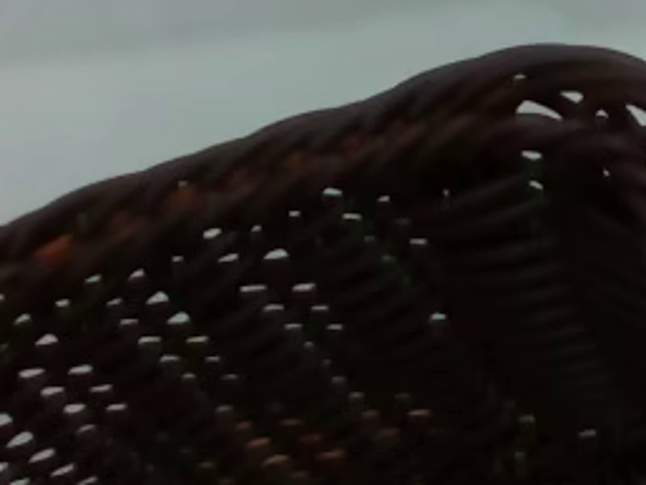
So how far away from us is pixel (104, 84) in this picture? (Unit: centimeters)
About 49.5 centimeters.
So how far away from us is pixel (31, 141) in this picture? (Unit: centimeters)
About 49.1 centimeters.
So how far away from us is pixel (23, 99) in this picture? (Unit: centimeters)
About 49.1 centimeters.
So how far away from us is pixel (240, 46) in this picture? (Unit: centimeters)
About 50.4 centimeters.
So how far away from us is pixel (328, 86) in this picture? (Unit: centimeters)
About 49.9 centimeters.
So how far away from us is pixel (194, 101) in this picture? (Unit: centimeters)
About 49.5 centimeters.
